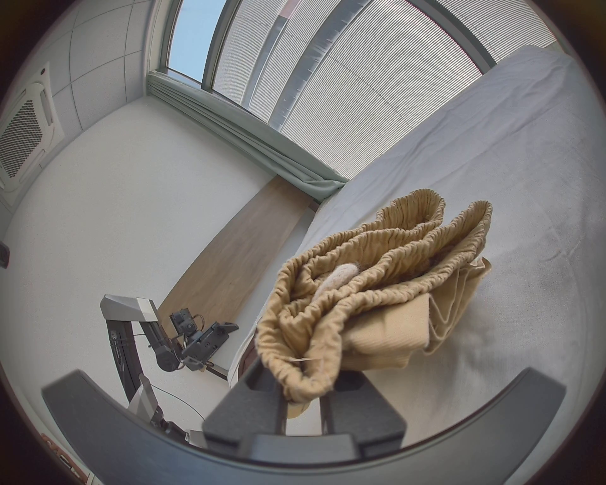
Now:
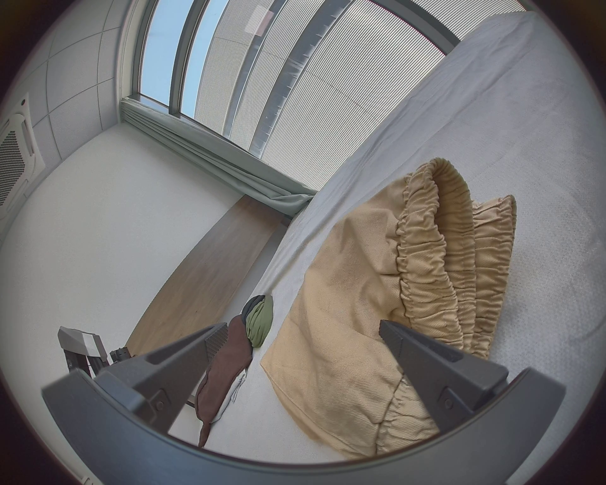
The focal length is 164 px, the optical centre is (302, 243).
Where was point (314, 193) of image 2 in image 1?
[346, 181]
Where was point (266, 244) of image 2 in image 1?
[296, 225]
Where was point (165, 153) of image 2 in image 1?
[196, 128]
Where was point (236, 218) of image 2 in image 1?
[268, 197]
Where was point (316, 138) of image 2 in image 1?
[354, 130]
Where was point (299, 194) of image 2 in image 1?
[331, 180]
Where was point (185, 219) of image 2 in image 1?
[219, 195]
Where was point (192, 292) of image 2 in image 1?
[227, 265]
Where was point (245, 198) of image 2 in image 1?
[277, 178]
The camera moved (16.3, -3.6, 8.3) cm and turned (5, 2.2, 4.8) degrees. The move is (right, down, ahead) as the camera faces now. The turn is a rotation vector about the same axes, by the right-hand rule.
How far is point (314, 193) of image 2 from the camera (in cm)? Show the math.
In image 1: (346, 181)
Lens distortion: small
With the camera's turn undone = (346, 181) rotated by (-5, -2.2, -4.8) degrees = (334, 194)
Shift in x = 334 − 314 = 20 px
Pixels from centre = 334 − 302 = 32 px
Depth = (focal length × move right − pixels from centre × move ahead) / shift = (164 × 16.3 − 32 × 8.3) / 20 = (2673.2 − 265.6) / 20 = 2407.6 / 20 = 120.4 cm
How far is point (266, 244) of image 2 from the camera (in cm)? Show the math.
In image 1: (296, 225)
Lens distortion: small
With the camera's turn undone = (296, 225) rotated by (-5, -2.2, -4.8) degrees = (289, 240)
Shift in x = 289 − 266 = 23 px
Pixels from centre = 289 − 302 = -13 px
Depth = (focal length × move right − pixels from centre × move ahead) / shift = (164 × 16.3 − (-13) × 8.3) / 23 = (2673.2 − (-107.9)) / 23 = 2781.1 / 23 = 120.9 cm
